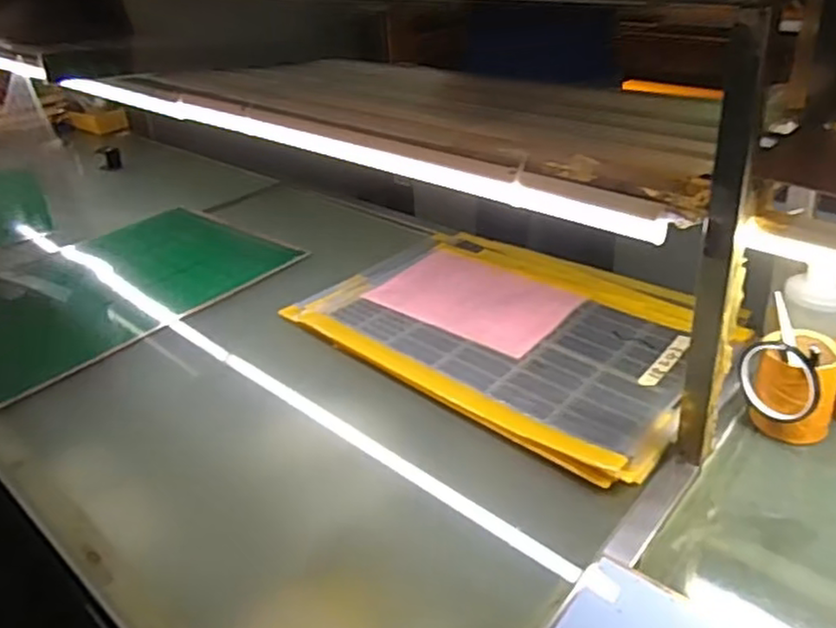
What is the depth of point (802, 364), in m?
0.76
